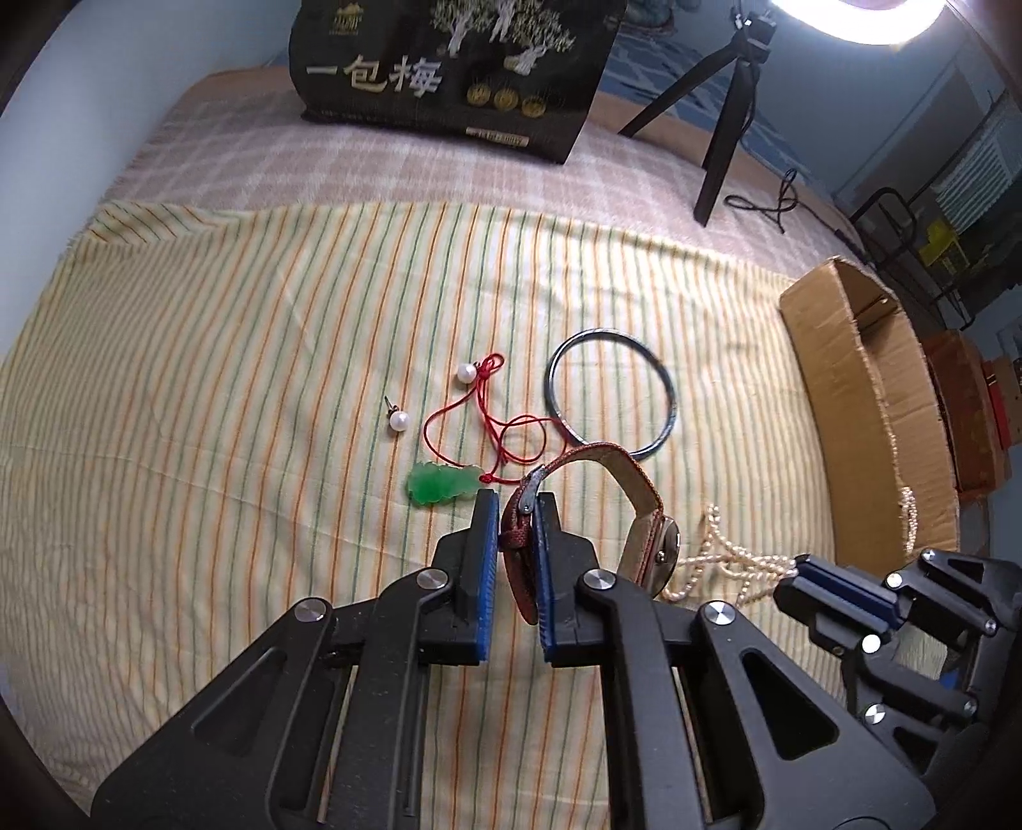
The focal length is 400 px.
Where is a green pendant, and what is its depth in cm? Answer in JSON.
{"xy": [431, 482], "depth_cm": 15.5}
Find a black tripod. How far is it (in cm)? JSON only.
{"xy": [729, 125], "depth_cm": 22.4}
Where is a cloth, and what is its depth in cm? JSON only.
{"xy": [204, 465], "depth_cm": 13.2}
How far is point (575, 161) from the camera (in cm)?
27.1
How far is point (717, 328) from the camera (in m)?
0.226
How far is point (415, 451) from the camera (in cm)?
16.0
